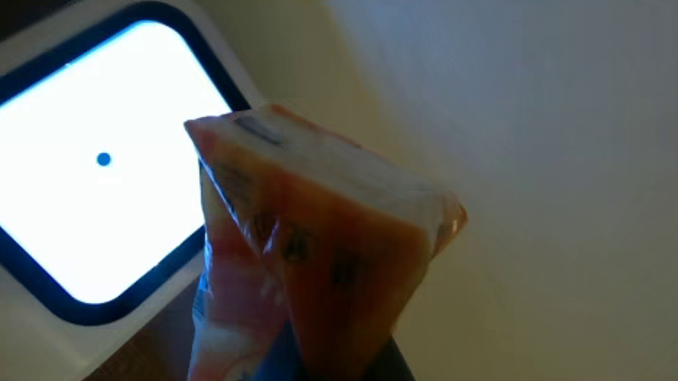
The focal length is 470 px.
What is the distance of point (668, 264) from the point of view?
17.0 centimetres

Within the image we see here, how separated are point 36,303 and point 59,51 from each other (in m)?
0.07

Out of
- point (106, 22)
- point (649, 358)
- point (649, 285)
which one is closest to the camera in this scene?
point (106, 22)

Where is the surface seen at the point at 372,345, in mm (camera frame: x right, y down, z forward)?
(5, 24, 74)

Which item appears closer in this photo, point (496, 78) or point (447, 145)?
point (496, 78)

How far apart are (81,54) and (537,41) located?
136mm

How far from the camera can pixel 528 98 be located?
157mm

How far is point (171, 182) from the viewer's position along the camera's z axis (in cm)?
14.9

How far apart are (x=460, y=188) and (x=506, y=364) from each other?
4.28 inches

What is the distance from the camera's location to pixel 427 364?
0.900 feet

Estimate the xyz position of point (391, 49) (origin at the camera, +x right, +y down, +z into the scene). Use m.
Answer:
(0.019, -0.051, 0.168)

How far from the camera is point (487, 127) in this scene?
170mm

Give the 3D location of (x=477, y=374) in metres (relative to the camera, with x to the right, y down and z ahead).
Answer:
(0.074, 0.099, 0.258)

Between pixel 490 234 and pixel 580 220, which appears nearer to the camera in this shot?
pixel 580 220

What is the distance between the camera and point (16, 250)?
0.406ft

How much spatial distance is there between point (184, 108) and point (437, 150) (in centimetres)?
9.6

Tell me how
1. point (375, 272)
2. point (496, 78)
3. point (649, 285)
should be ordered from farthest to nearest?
point (649, 285) → point (496, 78) → point (375, 272)

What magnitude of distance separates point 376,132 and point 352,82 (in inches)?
0.89

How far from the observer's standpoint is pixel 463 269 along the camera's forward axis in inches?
8.52

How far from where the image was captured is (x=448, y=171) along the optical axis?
18.8 cm

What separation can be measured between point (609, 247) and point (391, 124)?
0.09 metres

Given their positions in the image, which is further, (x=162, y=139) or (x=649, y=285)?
(x=649, y=285)

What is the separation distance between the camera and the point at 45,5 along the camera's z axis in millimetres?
200
